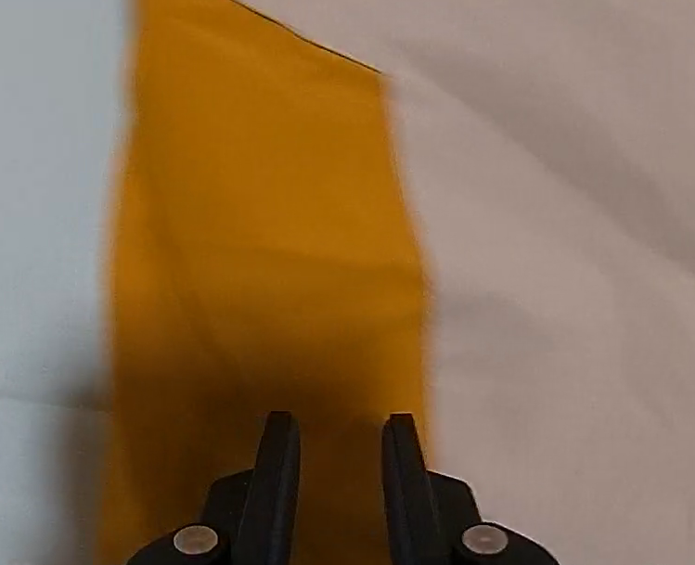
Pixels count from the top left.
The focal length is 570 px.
By my estimate, the surface at (251, 289) is 148 millimetres from the camera.
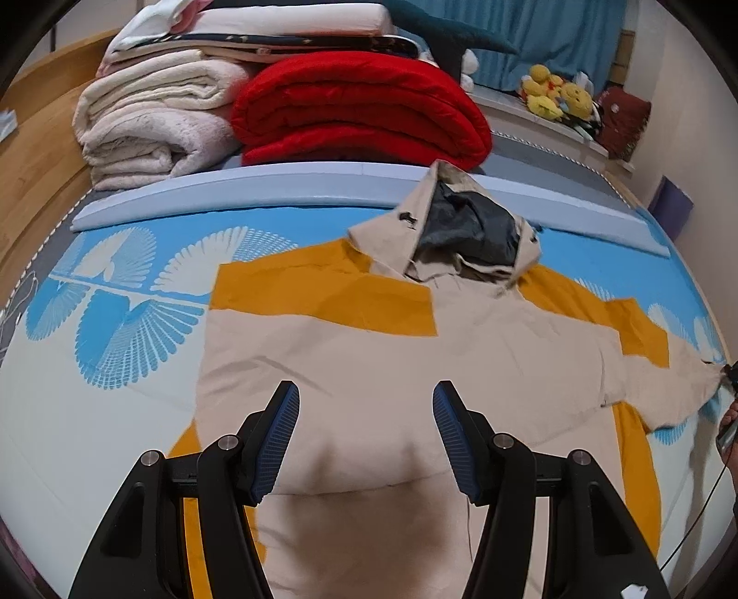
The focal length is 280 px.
By my estimate, the surface at (342, 259) is 369 millimetres from the camera.
